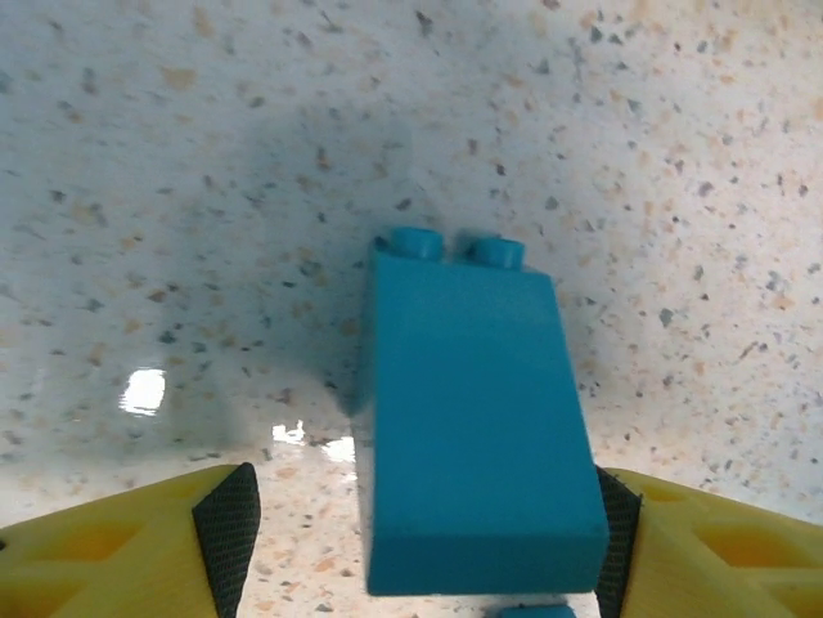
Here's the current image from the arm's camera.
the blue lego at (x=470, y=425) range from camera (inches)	3
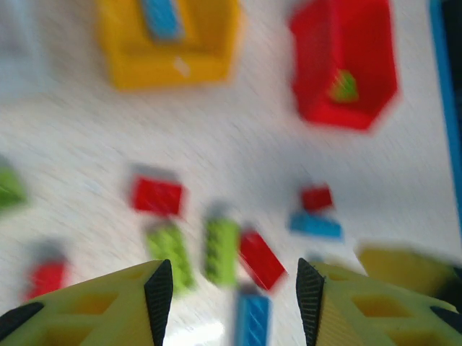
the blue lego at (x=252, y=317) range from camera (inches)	11
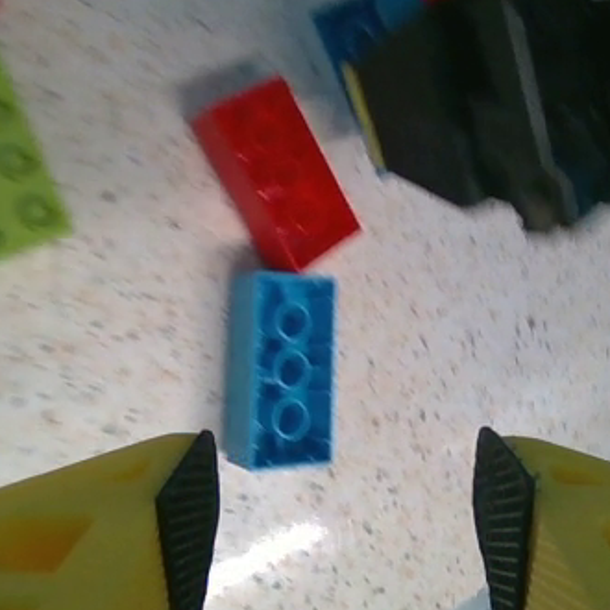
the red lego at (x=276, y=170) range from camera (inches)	10
